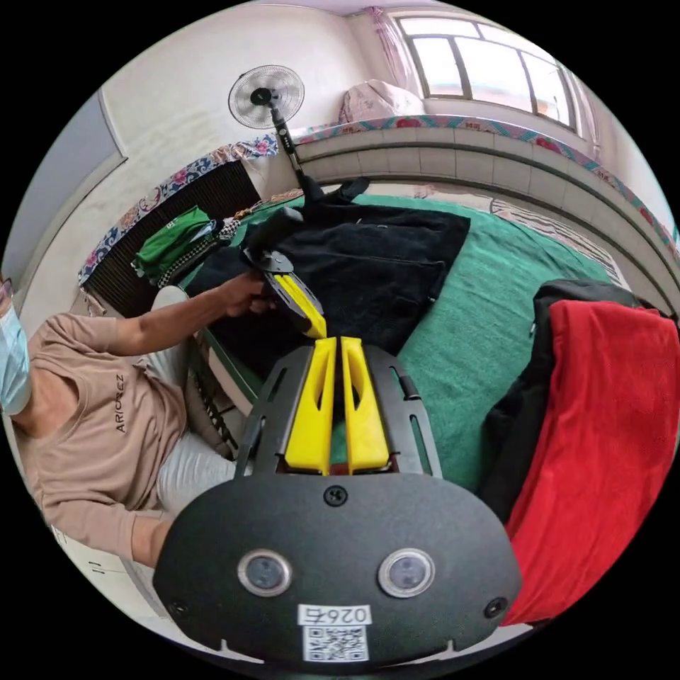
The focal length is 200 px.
Camera distance of the surface at (367,296)? Measure in metres. Return JSON.
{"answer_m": 0.43}
Would the surface at (236,508) be farther from the viewpoint than the surface at (273,174)? Return JSON.
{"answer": false}
camera to the surface at (346,313) distance pls
Measure in metres. Return JSON.
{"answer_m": 0.43}
the depth at the surface at (233,198)? Measure in metres. Return JSON.
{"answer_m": 1.36}
Checking: how far is the surface at (247,216) from my camera right now? Measure in metres. Return JSON.
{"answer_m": 1.25}
